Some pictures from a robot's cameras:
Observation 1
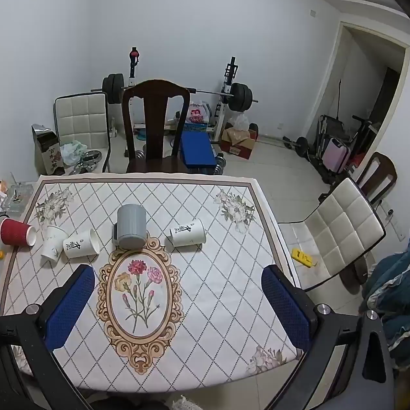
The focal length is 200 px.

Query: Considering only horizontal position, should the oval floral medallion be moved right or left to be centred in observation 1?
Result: Right.
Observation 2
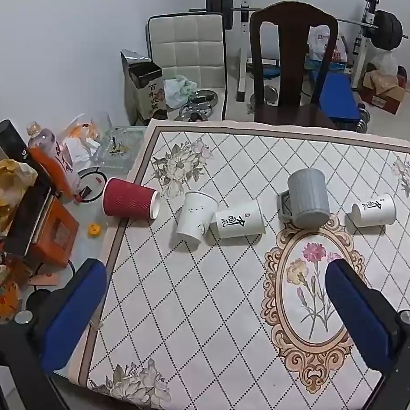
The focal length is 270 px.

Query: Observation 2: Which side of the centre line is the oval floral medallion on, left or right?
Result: Right.
